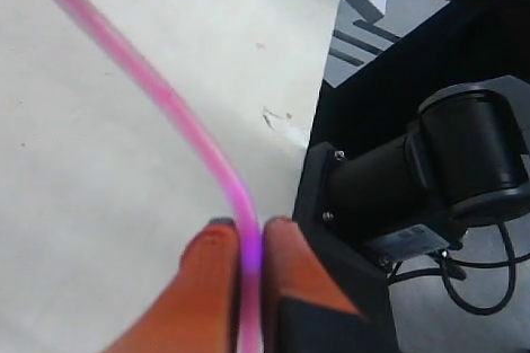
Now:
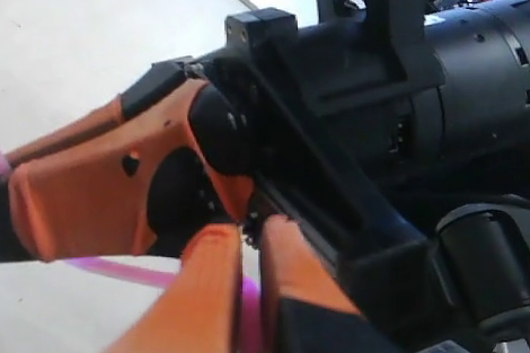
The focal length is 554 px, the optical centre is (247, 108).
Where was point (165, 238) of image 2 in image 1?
moved
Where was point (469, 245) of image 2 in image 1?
[450, 126]
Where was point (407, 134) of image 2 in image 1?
moved
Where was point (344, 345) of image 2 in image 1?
on the gripper
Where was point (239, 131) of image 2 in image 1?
moved
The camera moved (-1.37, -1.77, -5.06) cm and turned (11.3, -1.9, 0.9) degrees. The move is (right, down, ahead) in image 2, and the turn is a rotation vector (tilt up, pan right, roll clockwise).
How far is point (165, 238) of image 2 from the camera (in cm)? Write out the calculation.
Match in image 1: it moved, so can't triangulate
Depth by eye ~ 17.8 cm
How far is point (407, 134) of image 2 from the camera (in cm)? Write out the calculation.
Match in image 1: it moved, so can't triangulate
Depth by eye ~ 18.6 cm
